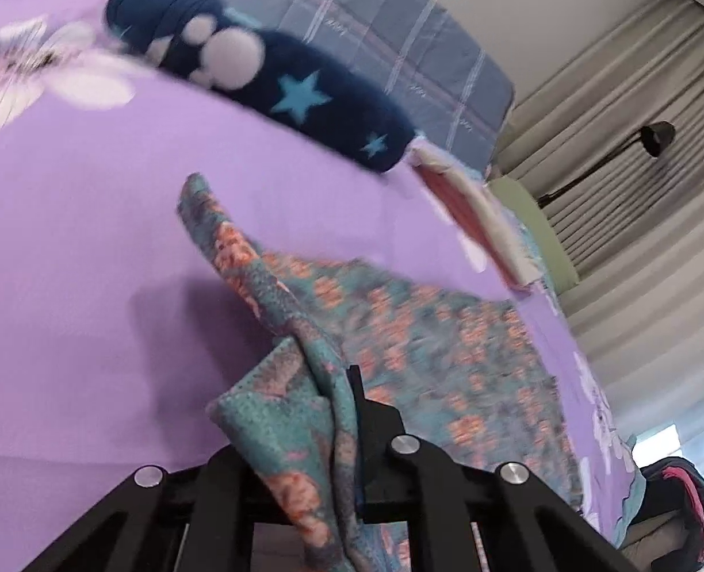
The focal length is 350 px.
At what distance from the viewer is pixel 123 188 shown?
0.15m

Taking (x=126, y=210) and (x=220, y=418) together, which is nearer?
(x=220, y=418)

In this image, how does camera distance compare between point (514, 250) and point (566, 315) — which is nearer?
point (514, 250)

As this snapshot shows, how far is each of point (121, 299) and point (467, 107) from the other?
130.3 cm

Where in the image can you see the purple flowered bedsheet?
(19,271)

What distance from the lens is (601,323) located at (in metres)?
1.17

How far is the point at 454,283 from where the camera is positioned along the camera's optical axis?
35.8cm

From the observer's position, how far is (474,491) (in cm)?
6.8

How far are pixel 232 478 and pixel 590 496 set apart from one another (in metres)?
0.57

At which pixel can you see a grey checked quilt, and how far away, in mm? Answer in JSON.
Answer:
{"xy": [336, 1], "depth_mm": 699}

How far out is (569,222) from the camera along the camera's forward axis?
1269 millimetres

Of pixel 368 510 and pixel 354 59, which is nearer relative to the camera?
pixel 368 510

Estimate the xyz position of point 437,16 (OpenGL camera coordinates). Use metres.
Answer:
(0.301, 0.895, -0.899)

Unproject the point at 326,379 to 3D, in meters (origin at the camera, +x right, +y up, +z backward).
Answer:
(-0.006, -0.024, -0.090)

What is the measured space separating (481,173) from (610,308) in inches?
29.91

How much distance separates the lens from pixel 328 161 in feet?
1.06

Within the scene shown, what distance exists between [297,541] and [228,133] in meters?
0.27

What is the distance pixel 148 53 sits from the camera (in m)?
0.25

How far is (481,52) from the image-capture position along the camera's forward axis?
1.06 meters
